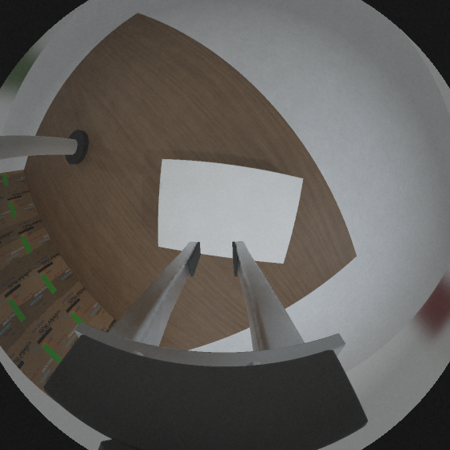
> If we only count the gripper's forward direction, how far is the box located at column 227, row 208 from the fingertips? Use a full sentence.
Along the gripper's pointing direction, the box located at column 227, row 208 lies ahead of the fingertips by 0.108 m.
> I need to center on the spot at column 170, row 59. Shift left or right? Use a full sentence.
To reach the spot at column 170, row 59, the hand has to go left.
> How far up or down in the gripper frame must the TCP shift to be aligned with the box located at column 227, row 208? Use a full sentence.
Looking through the wrist camera, the vertical separation between the gripper's forward line and the box located at column 227, row 208 is 0.020 m up.
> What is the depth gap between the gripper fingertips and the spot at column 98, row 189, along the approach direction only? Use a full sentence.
Measured along the approach axis, the fingertips are short of the spot at column 98, row 189 by 0.170 m.
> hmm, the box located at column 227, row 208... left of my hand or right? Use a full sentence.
Relative to the gripper, the box located at column 227, row 208 is on the right.
